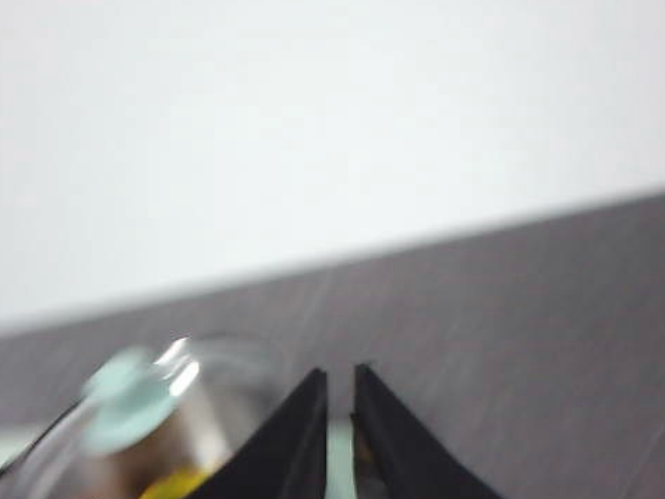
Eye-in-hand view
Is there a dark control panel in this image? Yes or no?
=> no
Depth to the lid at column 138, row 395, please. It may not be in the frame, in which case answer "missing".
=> approximately 32.7 cm
